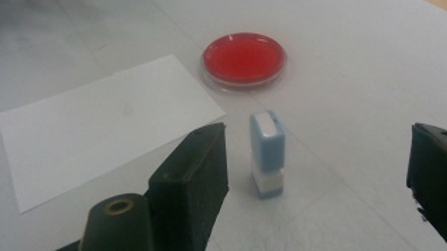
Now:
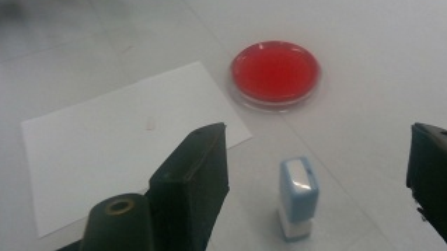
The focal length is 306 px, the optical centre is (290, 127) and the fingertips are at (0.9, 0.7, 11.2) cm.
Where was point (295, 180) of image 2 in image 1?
[264, 131]
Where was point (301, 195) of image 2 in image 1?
[269, 139]
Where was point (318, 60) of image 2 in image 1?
[284, 48]
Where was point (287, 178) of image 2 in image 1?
[257, 128]
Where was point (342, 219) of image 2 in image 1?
[312, 177]
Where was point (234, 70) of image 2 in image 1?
[206, 59]
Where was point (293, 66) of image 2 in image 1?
[260, 53]
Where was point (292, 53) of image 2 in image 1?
[259, 43]
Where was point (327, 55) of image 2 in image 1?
[291, 44]
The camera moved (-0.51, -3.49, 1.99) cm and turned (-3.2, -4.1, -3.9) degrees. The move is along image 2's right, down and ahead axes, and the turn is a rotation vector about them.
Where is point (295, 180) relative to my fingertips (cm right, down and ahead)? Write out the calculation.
Same point in image 1: (264, 131)
Lens distortion: small
Without the rotation = (264, 131) rotated by (3.2, 4.1, 3.9) degrees = (286, 113)
Parallax in y = 113 − 180 = -67 px
Pixels from centre = 113 − 127 = -14 px
Depth = (focal length × move down − pixels from centre × move ahead) ÷ parallax = (306 × (-3.49) − (-14) × 1.99) ÷ (-67) = (-1067.94 − (-27.86)) ÷ (-67) = -1040.08 ÷ (-67) = 15.5 cm
Right of the camera = (x − centre x) × depth ÷ focal length = (295 − 290) × 15.5 ÷ 306 = 0.3 cm
Down from the camera = (y − centre y) × depth ÷ focal length = (180 − 127) × 15.5 ÷ 306 = 2.7 cm
From the fingertips = (right, down, depth) − fingertips = (0.3, 2.7, 15.5) − (0.9, 0.7, 11.2) = (-0.6, 2.0, 4.3) cm
If I closed now, would that point be between the fingertips? no
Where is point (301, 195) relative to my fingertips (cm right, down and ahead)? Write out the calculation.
Same point in image 1: (269, 139)
Lens distortion: small
Without the rotation = (269, 139) rotated by (3.2, 4.1, 3.9) degrees = (291, 121)
Parallax in y = 121 − 195 = -74 px
Pixels from centre = 121 − 127 = -6 px
Depth = (focal length × move down − pixels from centre × move ahead) ÷ parallax = (306 × (-3.49) − (-6) × 1.99) ÷ (-74) = (-1067.94 − (-11.94)) ÷ (-74) = -1056 ÷ (-74) = 14.3 cm
Right of the camera = (x − centre x) × depth ÷ focal length = (301 − 290) × 14.3 ÷ 306 = 0.5 cm
Down from the camera = (y − centre y) × depth ÷ focal length = (195 − 127) × 14.3 ÷ 306 = 3.2 cm
From the fingertips = (right, down, depth) − fingertips = (0.5, 3.2, 14.3) − (0.9, 0.7, 11.2) = (-0.4, 2.5, 3.1) cm
If I closed now, would that point be between the fingertips? no
